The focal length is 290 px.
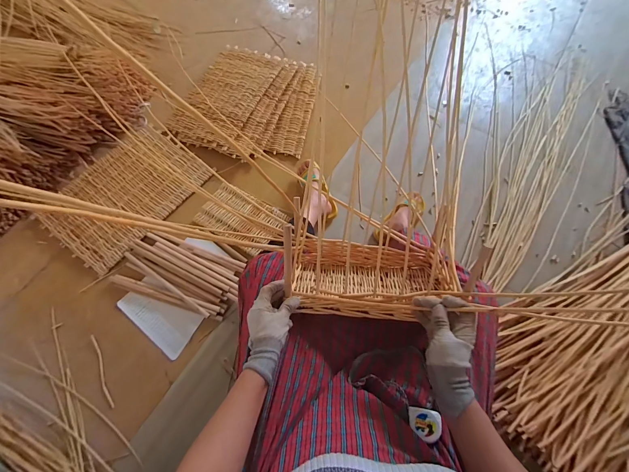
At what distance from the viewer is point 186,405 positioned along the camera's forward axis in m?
0.832

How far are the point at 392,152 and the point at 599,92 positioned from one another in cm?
97.6

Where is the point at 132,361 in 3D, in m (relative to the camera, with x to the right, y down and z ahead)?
(-0.539, 0.373, 0.874)

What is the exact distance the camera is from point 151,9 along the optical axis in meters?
1.464

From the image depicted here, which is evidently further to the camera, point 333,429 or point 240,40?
point 240,40

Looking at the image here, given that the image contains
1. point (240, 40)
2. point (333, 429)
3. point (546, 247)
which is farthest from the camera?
point (240, 40)

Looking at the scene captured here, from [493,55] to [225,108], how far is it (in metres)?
1.302

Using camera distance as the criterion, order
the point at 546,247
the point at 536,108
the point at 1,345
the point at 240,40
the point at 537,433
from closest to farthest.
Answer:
the point at 537,433 < the point at 1,345 < the point at 546,247 < the point at 536,108 < the point at 240,40

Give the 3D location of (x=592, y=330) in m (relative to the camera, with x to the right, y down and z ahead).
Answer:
(0.784, 0.266, 0.830)

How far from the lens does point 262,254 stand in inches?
26.74

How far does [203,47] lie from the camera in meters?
1.427

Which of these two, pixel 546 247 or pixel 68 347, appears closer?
pixel 68 347

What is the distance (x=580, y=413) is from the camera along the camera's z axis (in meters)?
0.776

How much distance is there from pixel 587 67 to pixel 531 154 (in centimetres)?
64.6

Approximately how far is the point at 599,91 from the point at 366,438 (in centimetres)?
174.1

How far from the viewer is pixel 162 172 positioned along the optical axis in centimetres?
110.1

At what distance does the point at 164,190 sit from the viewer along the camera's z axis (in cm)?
108.0

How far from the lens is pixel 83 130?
3.431ft

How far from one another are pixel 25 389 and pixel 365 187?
1.229 m

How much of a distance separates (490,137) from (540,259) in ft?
1.758

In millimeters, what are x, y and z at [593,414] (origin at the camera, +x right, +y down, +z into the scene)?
(735, 470, 776)

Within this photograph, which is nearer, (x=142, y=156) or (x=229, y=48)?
(x=142, y=156)

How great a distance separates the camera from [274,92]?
1.209 m
